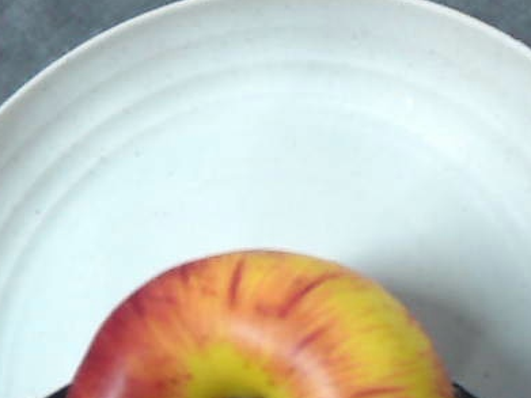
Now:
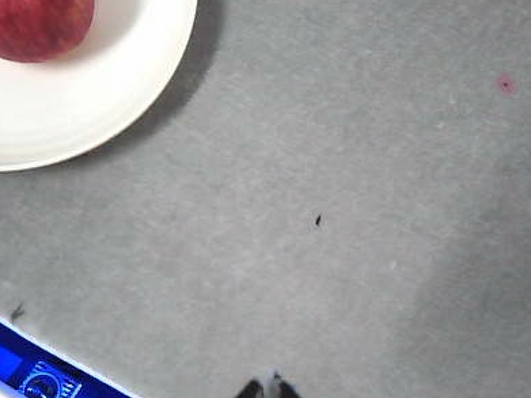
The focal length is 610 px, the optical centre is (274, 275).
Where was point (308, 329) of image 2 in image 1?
out of view
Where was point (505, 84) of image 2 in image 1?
out of view
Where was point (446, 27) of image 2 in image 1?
out of view
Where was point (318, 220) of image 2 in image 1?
out of view
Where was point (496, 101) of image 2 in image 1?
out of view
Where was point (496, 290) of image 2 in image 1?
out of view
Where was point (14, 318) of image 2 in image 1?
out of view
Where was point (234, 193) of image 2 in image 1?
out of view
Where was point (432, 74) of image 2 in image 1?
out of view
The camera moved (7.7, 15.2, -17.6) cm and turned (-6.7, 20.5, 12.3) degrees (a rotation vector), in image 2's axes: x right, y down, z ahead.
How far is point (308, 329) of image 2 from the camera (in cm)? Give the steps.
Match in image 1: out of view, so can't triangulate
Depth by eye ≈ 32.5 cm
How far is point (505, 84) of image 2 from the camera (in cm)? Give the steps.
Match in image 1: out of view, so can't triangulate
Depth by eye ≈ 34.9 cm
